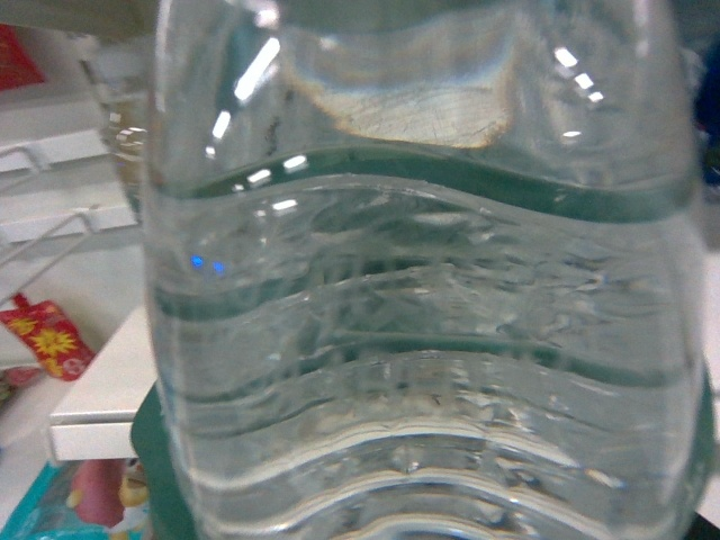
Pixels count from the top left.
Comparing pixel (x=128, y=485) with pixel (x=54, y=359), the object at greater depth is pixel (x=54, y=359).
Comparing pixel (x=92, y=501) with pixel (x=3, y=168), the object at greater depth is pixel (x=3, y=168).
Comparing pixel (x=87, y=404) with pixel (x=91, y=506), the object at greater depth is pixel (x=91, y=506).
